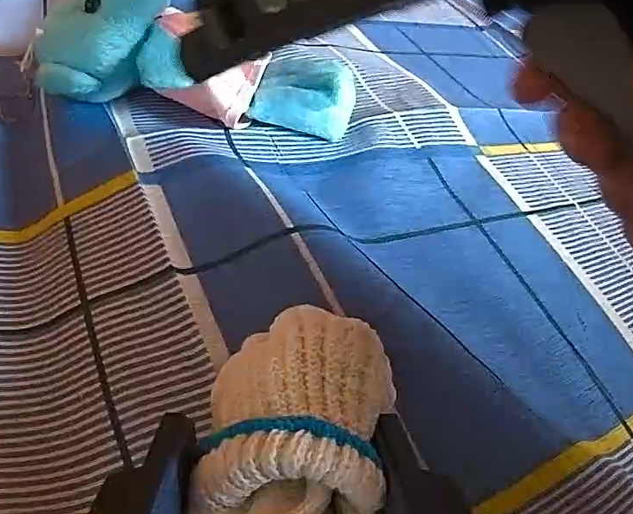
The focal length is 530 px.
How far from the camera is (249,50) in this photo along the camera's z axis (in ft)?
0.343

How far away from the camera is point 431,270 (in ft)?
0.670

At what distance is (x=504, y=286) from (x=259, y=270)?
0.326 feet

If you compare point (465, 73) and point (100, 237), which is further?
point (465, 73)

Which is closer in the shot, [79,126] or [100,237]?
[100,237]

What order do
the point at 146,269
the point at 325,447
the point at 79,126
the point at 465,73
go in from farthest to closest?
the point at 465,73 > the point at 79,126 > the point at 146,269 > the point at 325,447

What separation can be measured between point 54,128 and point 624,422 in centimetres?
27.1

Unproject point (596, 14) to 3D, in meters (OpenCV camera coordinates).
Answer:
(0.050, -0.043, 0.078)

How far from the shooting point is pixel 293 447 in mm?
89

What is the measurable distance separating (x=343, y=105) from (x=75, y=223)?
0.412 ft

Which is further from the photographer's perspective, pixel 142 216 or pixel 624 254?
pixel 624 254

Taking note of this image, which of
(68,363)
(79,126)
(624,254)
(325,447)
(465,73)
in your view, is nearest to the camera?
(325,447)

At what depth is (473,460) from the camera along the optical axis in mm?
152

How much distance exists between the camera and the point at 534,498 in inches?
5.74

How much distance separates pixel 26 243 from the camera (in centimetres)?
17.5

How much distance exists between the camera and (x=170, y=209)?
19.0cm

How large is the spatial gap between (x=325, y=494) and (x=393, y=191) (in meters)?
0.163

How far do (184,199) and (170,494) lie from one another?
12.7cm

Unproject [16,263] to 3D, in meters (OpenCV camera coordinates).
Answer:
(-0.106, 0.001, 0.168)

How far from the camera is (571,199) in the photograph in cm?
26.6

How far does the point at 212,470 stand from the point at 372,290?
0.107 m

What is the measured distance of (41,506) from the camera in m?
0.118

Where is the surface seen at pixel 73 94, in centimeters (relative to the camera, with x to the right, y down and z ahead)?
(-10.6, -7.3, 21.0)
